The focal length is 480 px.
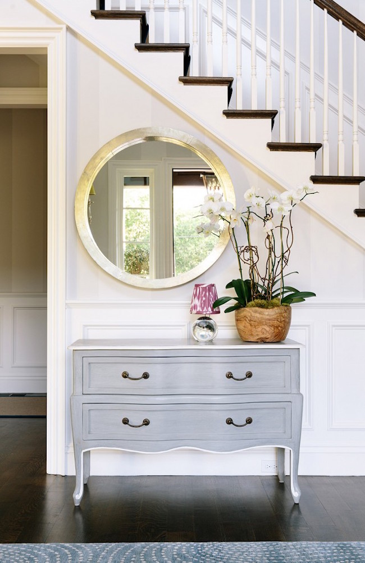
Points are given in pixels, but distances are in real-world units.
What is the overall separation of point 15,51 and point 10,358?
2.98 metres

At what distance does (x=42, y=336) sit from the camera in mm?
4863

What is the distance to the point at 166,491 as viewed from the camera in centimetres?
252

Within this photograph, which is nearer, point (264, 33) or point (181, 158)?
point (181, 158)

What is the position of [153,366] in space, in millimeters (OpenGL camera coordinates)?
(-149, -429, -2441)

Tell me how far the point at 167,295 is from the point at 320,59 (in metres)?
2.16

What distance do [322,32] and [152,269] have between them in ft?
7.63

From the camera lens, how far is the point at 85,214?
2793 mm

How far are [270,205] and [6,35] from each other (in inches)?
70.7

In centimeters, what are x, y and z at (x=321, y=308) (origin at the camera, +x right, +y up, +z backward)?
(81, -16, -282)

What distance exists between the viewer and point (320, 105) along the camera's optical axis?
3371 millimetres

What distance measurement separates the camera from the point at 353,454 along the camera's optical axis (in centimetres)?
277

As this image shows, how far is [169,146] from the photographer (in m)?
2.83

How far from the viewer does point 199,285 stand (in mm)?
2605

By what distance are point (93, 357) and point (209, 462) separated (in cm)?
93

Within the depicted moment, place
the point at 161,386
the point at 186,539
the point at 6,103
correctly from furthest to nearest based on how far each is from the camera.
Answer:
the point at 6,103 > the point at 161,386 > the point at 186,539

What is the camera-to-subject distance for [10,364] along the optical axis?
15.9 ft

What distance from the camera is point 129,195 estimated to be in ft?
9.29

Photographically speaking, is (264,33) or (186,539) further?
(264,33)

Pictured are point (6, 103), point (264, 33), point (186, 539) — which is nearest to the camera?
point (186, 539)

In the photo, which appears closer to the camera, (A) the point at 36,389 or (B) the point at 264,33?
(B) the point at 264,33

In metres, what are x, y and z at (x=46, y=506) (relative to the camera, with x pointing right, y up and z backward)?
(-0.66, -1.09, -2.36)

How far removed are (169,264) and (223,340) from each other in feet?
1.75
